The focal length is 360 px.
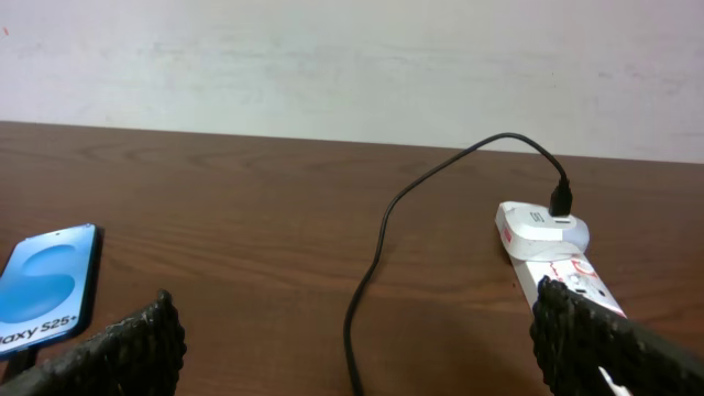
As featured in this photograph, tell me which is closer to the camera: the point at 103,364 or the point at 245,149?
the point at 103,364

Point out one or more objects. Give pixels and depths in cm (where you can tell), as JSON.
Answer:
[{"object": "cable", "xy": [378, 242]}, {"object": "socket", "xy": [572, 274], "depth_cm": 30.3}]

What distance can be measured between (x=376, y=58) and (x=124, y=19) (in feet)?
1.345

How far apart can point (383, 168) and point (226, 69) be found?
0.309 meters

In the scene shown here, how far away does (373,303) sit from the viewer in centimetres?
31.3

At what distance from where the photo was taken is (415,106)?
57.8cm

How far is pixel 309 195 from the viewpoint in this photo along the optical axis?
468mm

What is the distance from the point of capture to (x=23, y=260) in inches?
13.63

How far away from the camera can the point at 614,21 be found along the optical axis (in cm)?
48.8

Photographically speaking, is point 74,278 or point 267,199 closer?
point 74,278

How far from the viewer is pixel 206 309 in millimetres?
306

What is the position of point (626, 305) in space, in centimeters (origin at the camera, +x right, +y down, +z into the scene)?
(24.4, 9.6, 31.0)

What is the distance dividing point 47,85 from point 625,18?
3.091 feet

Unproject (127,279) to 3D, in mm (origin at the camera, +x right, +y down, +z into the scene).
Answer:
(-210, 79, 336)

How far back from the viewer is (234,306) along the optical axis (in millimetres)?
310

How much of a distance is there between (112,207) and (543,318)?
1.627 ft

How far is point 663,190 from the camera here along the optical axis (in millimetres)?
481

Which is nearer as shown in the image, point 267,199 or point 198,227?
point 198,227
